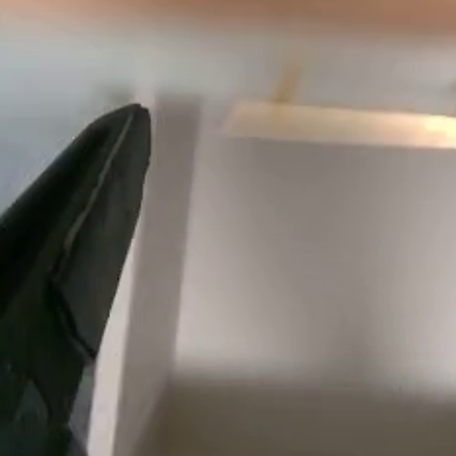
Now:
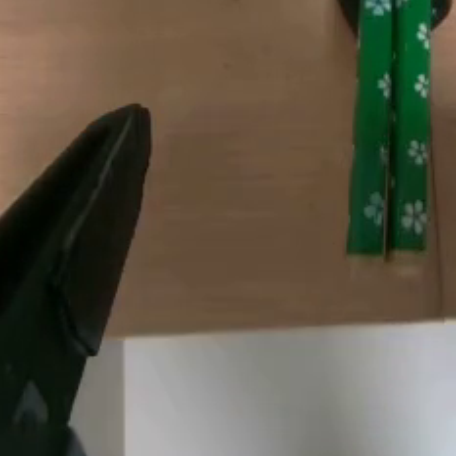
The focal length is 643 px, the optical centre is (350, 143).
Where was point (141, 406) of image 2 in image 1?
[197, 281]
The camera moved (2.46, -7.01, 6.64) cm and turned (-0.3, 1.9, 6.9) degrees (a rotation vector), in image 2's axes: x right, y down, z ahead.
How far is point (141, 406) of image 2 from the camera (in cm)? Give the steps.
In image 1: (197, 281)
Lens distortion: small
Corrected for the turn = (197, 281) rotated by (0.3, -1.9, -6.9) degrees = (192, 297)
Parallax in y = 297 - 406 = -109 px
Pixels from centre = 297 - 143 = 154 px
Depth = (focal length * move down - pixels from centre * move ahead) / parallax = (643 * (-7.01) - 154 * 6.64) / (-109) = (-4507.43 - 1022.56) / (-109) = -5529.99 / (-109) = 50.7 cm
